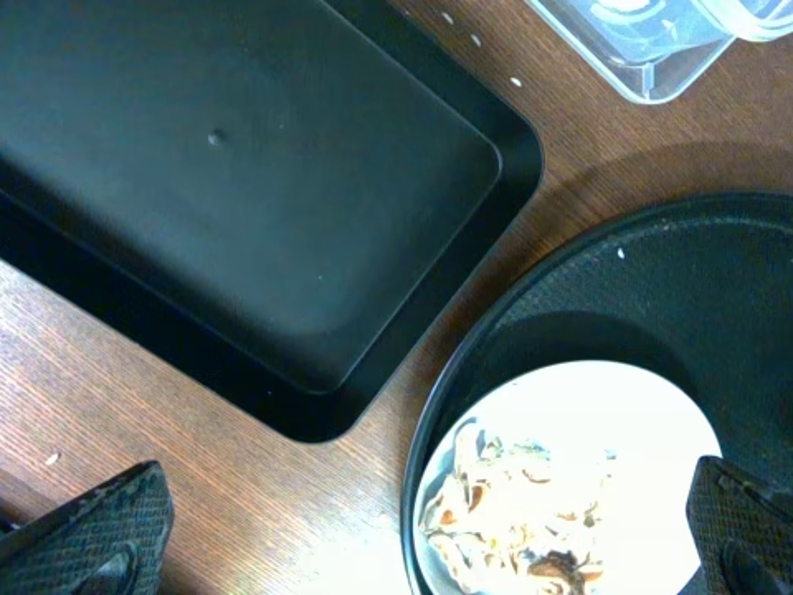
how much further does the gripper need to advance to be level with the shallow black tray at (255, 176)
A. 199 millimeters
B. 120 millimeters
A

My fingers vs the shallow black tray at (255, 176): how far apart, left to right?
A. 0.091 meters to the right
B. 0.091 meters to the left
B

